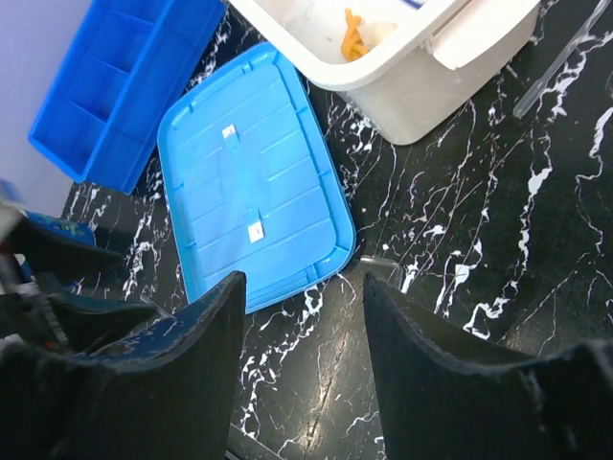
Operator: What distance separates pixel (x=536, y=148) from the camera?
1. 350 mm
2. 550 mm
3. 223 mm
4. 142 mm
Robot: 1.
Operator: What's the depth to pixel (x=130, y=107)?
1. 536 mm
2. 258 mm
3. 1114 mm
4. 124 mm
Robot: 1.
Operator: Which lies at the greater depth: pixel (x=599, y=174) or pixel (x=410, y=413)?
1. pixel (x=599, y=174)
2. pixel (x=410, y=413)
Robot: 1.
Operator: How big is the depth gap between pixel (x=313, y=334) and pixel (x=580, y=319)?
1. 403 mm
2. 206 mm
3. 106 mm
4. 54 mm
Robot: 3.
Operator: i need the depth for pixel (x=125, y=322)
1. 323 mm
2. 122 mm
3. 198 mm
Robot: 1.
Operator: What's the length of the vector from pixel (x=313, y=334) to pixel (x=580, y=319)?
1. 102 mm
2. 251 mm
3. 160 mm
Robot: 2.
